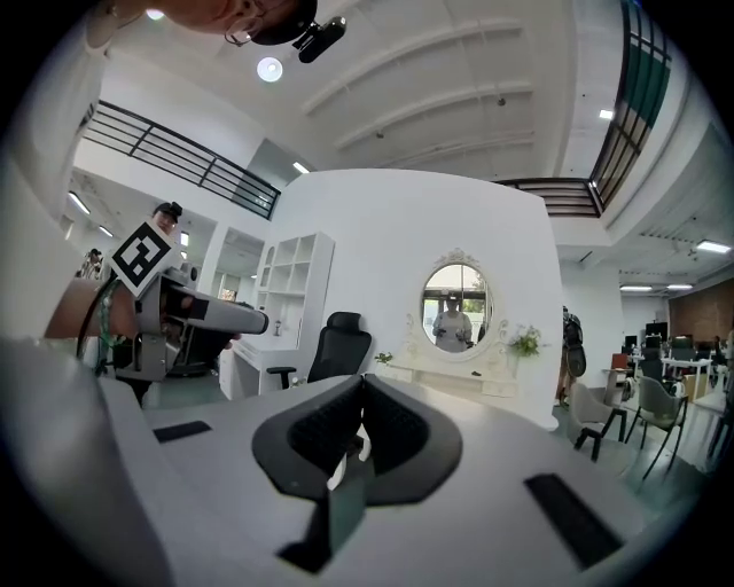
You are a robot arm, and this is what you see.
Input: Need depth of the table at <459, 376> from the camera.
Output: ~84.5 centimeters
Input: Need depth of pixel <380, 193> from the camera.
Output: ~164.9 centimeters
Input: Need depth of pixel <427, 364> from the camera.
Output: ~101.5 centimeters
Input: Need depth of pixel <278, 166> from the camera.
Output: ~375.4 centimeters
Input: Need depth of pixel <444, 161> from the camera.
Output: ~419.6 centimeters
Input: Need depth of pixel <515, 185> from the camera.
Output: ~231.6 centimeters
